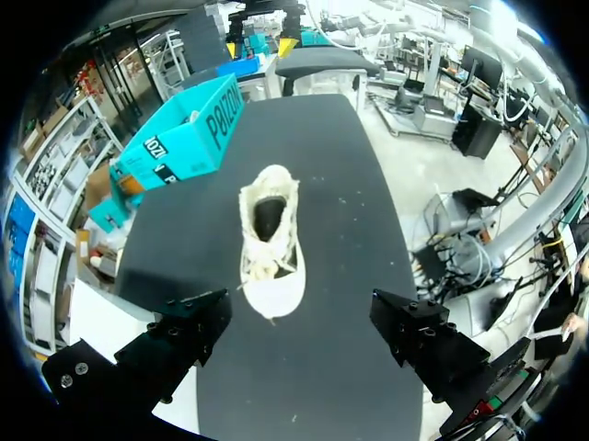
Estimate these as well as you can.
> Seen from the camera, does reaching the shoe from its right put the hand between the shoebox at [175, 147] and the shoe?
no
> Which would a tape measure from the camera show a smaller reading for, the shoe or the shoebox?
the shoe
> If this photo were flipped upside down, would the shoebox appear above the shoe?
no
> Sliding the shoe straight sideways in the image until it meets the shoebox, which direction would it travel: left or right?
left
> Measuring distance in pixels from the image's bottom edge, which of the shoebox or the shoe is farther?
the shoebox
